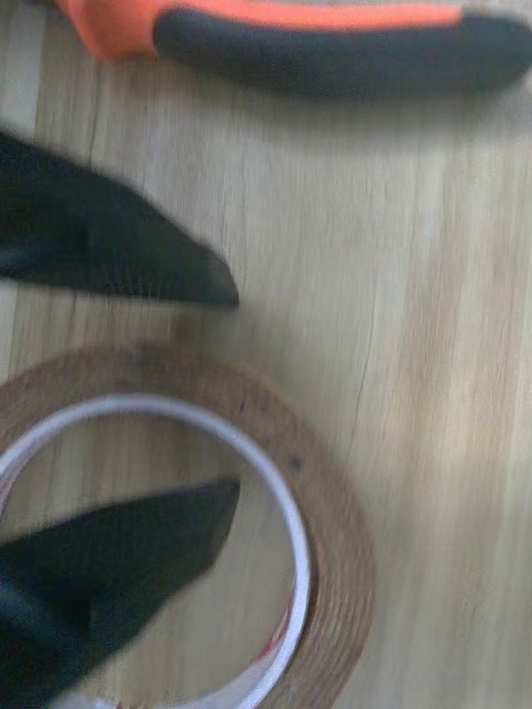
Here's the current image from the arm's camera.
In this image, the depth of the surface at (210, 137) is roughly 10.4cm.
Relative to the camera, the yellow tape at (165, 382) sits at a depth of 9.6cm.
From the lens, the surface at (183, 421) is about 10.0cm away.
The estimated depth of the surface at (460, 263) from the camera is 10.2cm.
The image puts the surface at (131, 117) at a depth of 10.5cm.
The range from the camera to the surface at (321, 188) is 10.3cm.
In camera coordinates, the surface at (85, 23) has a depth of 9.5cm.
